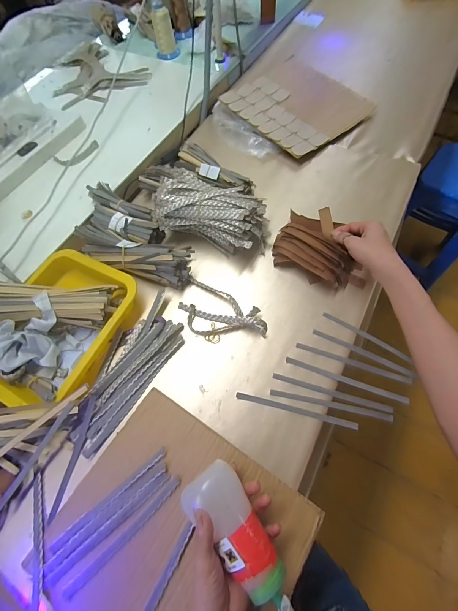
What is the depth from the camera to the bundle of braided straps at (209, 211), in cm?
52.6
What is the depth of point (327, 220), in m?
0.490
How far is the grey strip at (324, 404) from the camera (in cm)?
41.2
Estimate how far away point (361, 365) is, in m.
0.433
